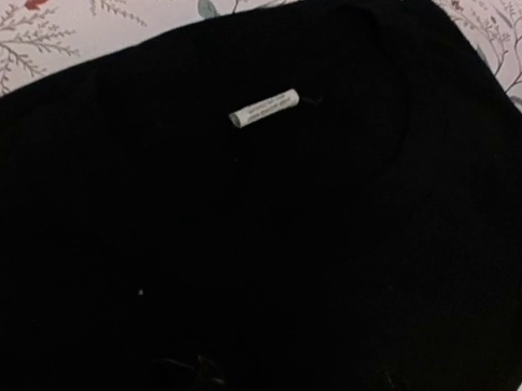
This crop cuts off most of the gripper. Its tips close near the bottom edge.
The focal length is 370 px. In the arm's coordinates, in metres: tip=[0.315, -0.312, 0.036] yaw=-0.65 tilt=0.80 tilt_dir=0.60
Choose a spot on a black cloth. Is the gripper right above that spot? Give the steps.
Black cloth: pixel (341, 241)
Where the gripper would land: (269, 369)
Error right in the image ~ 0.030 m
Error up in the image ~ 0.048 m
Image right, in the arm's axes = (cos(yaw), sin(yaw)) = (cos(-0.65), sin(-0.65)) = (0.796, -0.605)
Image up, in the arm's axes = (-sin(yaw), cos(yaw)) = (0.605, 0.796)
Move = error right * image right + error up * image up = 0.030 * (0.796, -0.605) + 0.048 * (0.605, 0.796) = (0.053, 0.020) m
Goal = tip + move = (0.315, -0.312) + (0.053, 0.020) = (0.368, -0.292) m
Distance to move = sqrt(0.053**2 + 0.020**2) = 0.057 m
Lined up (within 0.02 m)? 0.057 >= 0.02, so no
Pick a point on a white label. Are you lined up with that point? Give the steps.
White label: pixel (288, 99)
Where the gripper would land: (269, 369)
Error right in the image ~ 0.008 m
Error up in the image ~ 0.110 m
Image right, in the arm's axes = (cos(yaw), sin(yaw)) = (cos(-0.65), sin(-0.65)) = (0.796, -0.605)
Image up, in the arm's axes = (-sin(yaw), cos(yaw)) = (0.605, 0.796)
Move = error right * image right + error up * image up = 0.008 * (0.796, -0.605) + 0.110 * (0.605, 0.796) = (0.073, 0.083) m
Goal = tip + move = (0.315, -0.312) + (0.073, 0.083) = (0.388, -0.229) m
Distance to move = sqrt(0.073**2 + 0.083**2) = 0.111 m
Lined up (within 0.02 m)? 0.111 >= 0.02, so no
